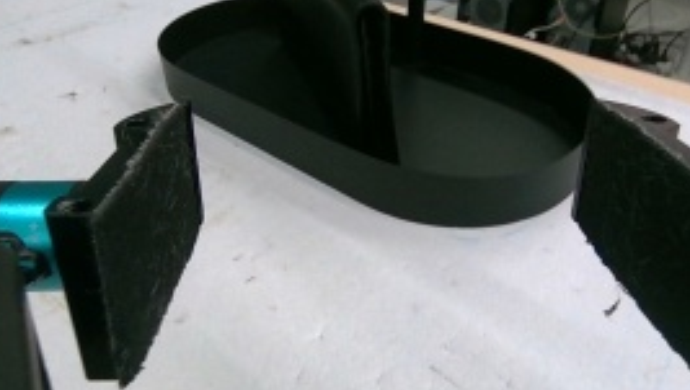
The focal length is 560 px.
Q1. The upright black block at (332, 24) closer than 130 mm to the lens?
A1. no

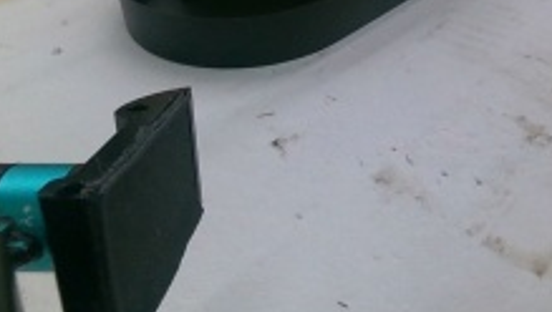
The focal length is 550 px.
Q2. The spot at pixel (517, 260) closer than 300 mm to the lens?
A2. yes

